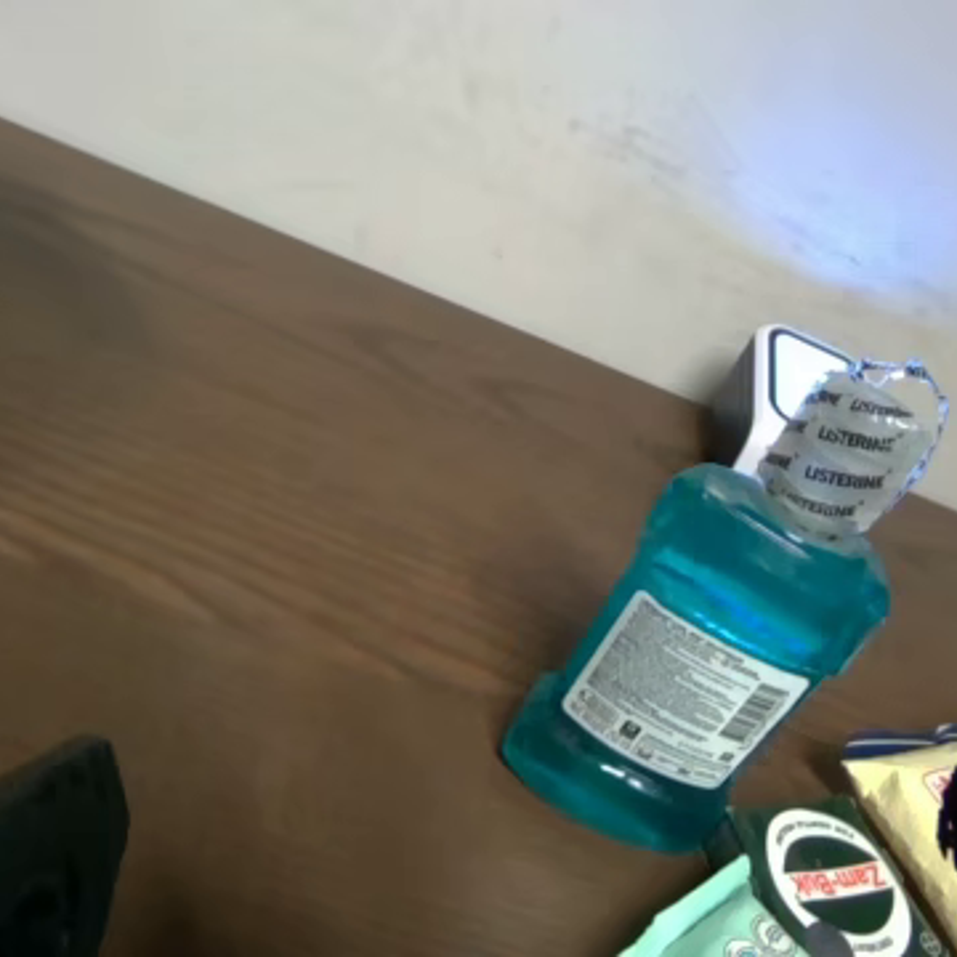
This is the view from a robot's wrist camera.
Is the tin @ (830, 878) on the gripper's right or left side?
I'm going with right.

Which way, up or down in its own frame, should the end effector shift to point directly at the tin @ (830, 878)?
It's down.

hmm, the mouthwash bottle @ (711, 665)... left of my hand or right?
Looks like right.

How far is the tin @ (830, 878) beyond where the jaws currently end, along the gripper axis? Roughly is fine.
Roughly 13cm ahead of the tips.

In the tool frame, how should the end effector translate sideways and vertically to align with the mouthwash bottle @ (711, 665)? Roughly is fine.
It's 5cm right and 9cm down.

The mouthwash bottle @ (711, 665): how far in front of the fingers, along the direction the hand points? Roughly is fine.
13cm more.

